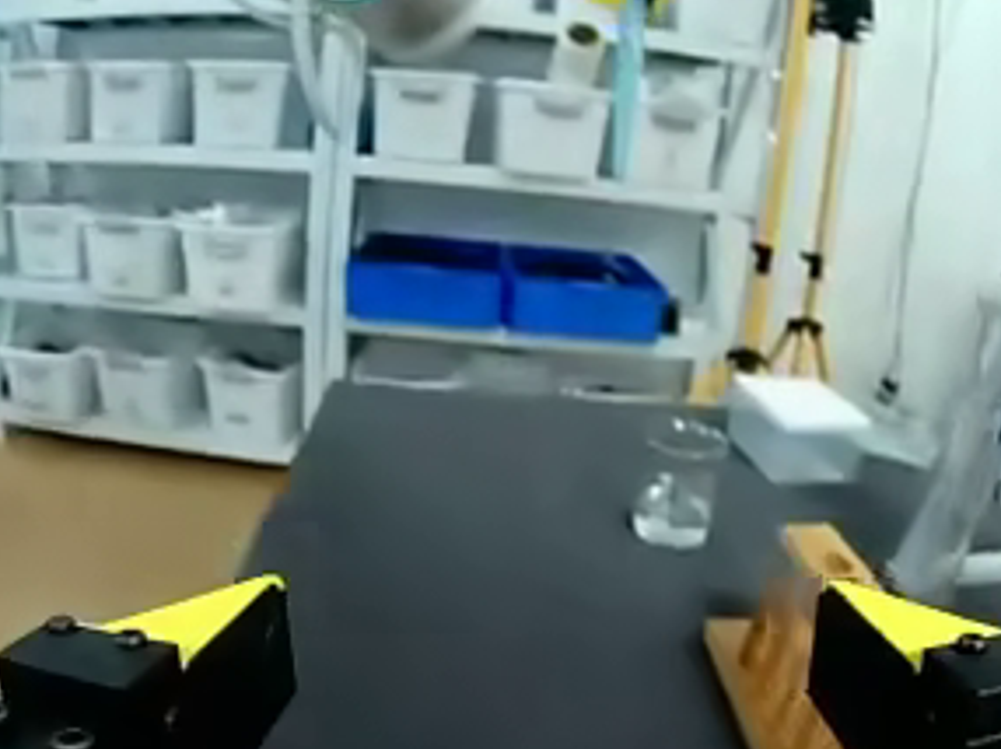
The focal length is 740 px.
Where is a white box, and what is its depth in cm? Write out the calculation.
Pixel: (421, 106)
Opposite edges: (377, 112), (472, 117)
Size in pixels = √((472 − 377)² + (117 − 112)²) = 95 px
Physical size ≈ 25.2 cm
Distance = focal length × physical size / size in pixels = 740 × 25.2 / 95 = 196.3 cm
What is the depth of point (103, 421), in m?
1.968
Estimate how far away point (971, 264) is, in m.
2.658
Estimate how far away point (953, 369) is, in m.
2.755
